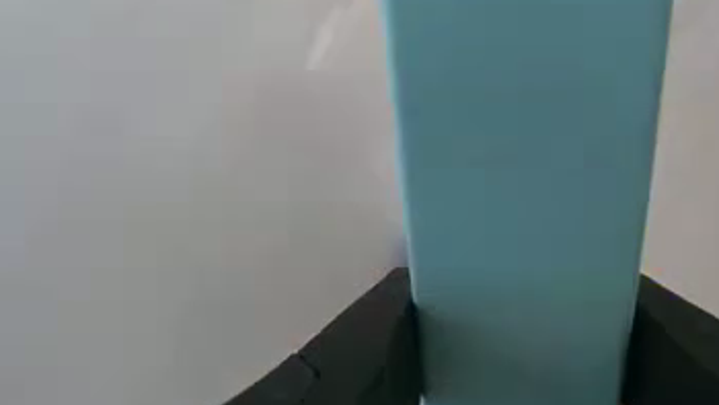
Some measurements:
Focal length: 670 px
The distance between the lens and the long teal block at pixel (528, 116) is 7.6 centimeters.
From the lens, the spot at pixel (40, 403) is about 21.3 centimeters away.
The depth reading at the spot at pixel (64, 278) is 21.6 centimeters.
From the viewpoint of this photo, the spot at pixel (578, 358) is 9.2 centimeters away.
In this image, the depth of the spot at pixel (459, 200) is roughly 8.4 centimeters.
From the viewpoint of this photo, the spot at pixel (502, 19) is 7.0 centimeters away.
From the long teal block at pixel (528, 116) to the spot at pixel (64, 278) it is 18.0 centimeters.
